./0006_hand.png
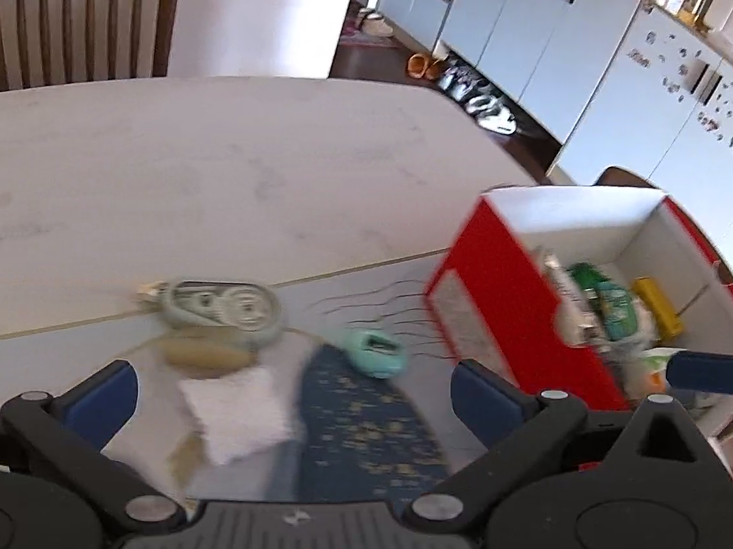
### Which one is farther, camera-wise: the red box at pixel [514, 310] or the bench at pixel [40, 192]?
The bench.

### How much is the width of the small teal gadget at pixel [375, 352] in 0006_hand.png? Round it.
0.03 metres.

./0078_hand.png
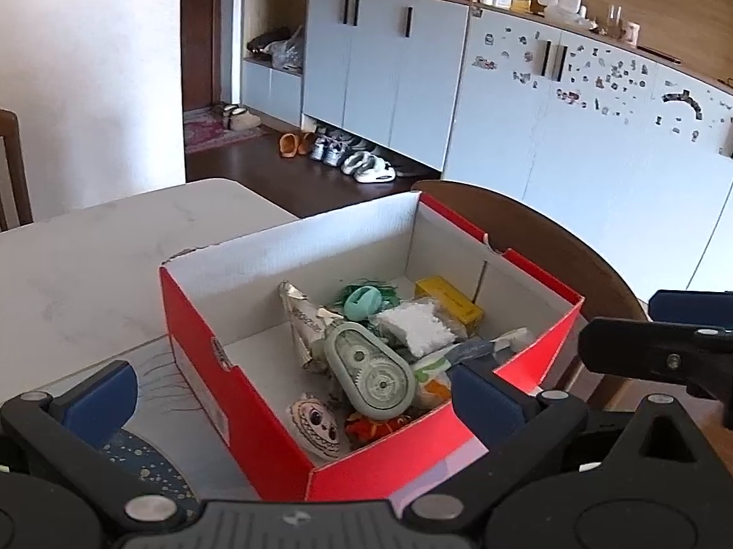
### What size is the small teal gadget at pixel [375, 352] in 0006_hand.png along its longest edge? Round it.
0.05 metres.

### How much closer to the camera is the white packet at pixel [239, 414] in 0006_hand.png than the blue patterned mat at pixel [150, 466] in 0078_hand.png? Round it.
0.06 metres.

